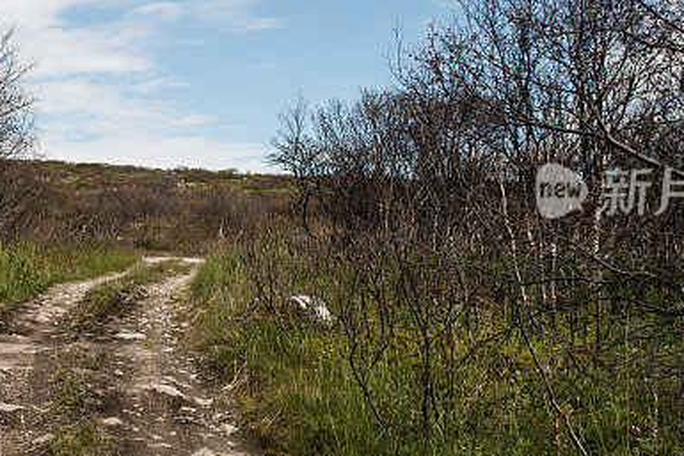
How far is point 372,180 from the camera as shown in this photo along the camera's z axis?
12.4m

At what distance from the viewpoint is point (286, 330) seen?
323 inches

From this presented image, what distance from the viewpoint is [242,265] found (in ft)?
40.2

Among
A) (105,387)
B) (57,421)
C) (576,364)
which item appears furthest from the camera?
(105,387)

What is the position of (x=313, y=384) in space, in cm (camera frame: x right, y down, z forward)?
(-30, 143, 661)

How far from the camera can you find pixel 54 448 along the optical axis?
5.26 metres

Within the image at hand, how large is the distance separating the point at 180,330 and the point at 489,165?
498cm

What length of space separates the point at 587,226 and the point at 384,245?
6.22 ft

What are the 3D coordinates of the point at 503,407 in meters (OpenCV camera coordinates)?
(1.10, 1.26, 5.34)

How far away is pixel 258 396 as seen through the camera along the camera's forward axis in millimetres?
7182

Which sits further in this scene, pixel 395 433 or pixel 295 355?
pixel 295 355

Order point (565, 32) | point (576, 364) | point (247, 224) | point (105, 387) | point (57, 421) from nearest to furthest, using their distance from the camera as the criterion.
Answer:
point (565, 32)
point (576, 364)
point (57, 421)
point (105, 387)
point (247, 224)

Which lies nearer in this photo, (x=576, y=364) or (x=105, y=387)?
(x=576, y=364)

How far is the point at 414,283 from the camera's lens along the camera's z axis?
6.31 m

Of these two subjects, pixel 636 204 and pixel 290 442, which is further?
pixel 636 204

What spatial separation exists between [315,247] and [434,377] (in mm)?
4644

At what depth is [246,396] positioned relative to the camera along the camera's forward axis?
727 centimetres

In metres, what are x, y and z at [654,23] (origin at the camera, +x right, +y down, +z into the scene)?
(1.64, -1.11, 4.08)

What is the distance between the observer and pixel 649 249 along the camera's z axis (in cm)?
713

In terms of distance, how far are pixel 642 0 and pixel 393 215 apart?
5.70 meters

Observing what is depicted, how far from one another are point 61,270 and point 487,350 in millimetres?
11046

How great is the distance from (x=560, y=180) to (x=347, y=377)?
409 cm

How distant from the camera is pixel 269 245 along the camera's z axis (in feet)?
39.4
